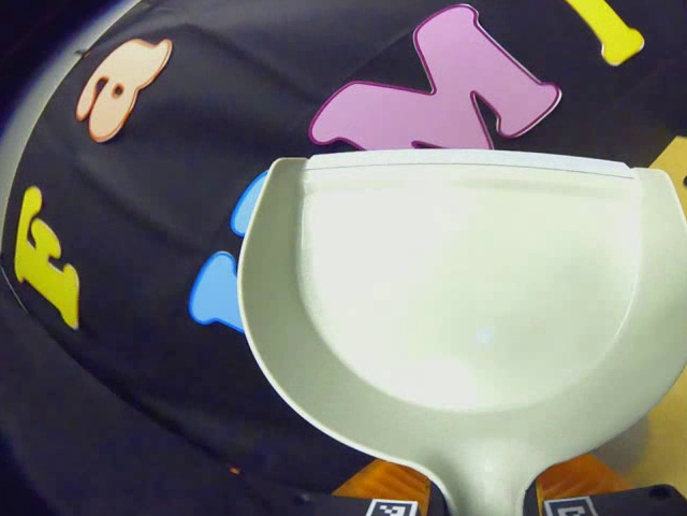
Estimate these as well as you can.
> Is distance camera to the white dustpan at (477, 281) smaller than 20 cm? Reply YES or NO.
YES
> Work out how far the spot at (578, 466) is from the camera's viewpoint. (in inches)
Around 2.9 in.
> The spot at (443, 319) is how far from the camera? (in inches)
Looks like 5.1 in.
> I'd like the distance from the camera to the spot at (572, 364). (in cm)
10.9 cm or so.
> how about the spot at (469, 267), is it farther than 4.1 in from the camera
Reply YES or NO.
YES
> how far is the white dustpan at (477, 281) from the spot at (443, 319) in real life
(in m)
It's about 0.022 m.
